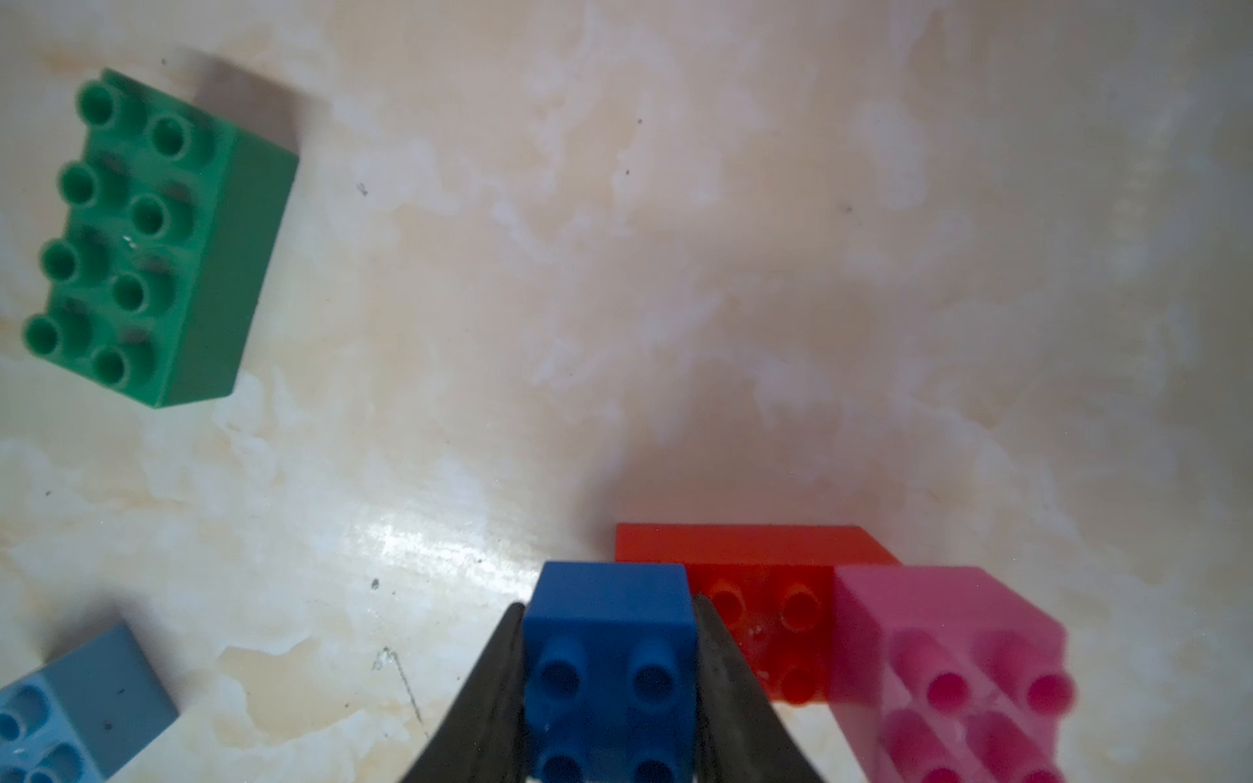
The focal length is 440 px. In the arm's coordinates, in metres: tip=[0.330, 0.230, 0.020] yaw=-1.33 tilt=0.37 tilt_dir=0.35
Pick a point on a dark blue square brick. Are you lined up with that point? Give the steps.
Dark blue square brick: pixel (611, 671)
Spot straight below the gripper: (615, 630)
Error right in the image ≈ 0.000 m
Error up in the image ≈ 0.006 m, ignoring height (the point only appears below the landing spot because of the viewpoint)
Image right, in the arm's axes = (cos(yaw), sin(yaw)) = (cos(-1.33), sin(-1.33)) = (0.238, -0.971)
Image up, in the arm's axes = (-sin(yaw), cos(yaw)) = (0.971, 0.238)
Move = error right × image right + error up × image up = 0.000 × (0.238, -0.971) + 0.006 × (0.971, 0.238) = (0.006, 0.001) m
Goal = tip + move = (0.330, 0.230) + (0.006, 0.001) = (0.336, 0.231) m
Distance to move = √(0.006² + 0.001²) = 0.006 m
Lined up (within 0.02 m)? 0.006 < 0.02, so yes
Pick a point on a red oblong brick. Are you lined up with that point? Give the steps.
Red oblong brick: pixel (752, 549)
Spot straight below the gripper: (615, 630)
Error right in the image ≈ 0.030 m
Error up in the image ≈ 0.015 m
Image right, in the arm's axes = (cos(yaw), sin(yaw)) = (cos(-1.33), sin(-1.33)) = (0.238, -0.971)
Image up, in the arm's axes = (-sin(yaw), cos(yaw)) = (0.971, 0.238)
Move = error right × image right + error up × image up = 0.030 × (0.238, -0.971) + 0.015 × (0.971, 0.238) = (0.022, -0.026) m
Goal = tip + move = (0.330, 0.230) + (0.022, -0.026) = (0.352, 0.204) m
Distance to move = √(0.022² + (-0.026)²) = 0.034 m
Lined up (within 0.02 m)? 0.034 ≥ 0.02, so no
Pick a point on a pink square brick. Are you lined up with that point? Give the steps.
Pink square brick: pixel (950, 679)
Spot straight below the gripper: (615, 630)
Error right in the image ≈ 0.057 m
Error up in the image ≈ 0.007 m, ignoring height (the point only appears below the landing spot because of the viewpoint)
Image right, in the arm's axes = (cos(yaw), sin(yaw)) = (cos(-1.33), sin(-1.33)) = (0.238, -0.971)
Image up, in the arm's axes = (-sin(yaw), cos(yaw)) = (0.971, 0.238)
Move = error right × image right + error up × image up = 0.057 × (0.238, -0.971) + 0.007 × (0.971, 0.238) = (0.020, -0.054) m
Goal = tip + move = (0.330, 0.230) + (0.020, -0.054) = (0.350, 0.176) m
Distance to move = √(0.020² + (-0.054)²) = 0.058 m
Lined up (within 0.02 m)? 0.058 ≥ 0.02, so no
